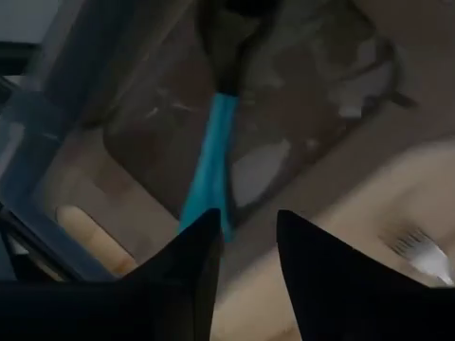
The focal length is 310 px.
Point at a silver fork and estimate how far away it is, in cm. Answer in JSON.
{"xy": [410, 242], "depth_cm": 19.8}
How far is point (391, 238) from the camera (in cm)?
20.0
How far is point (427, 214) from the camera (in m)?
0.190
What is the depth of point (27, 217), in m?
0.238
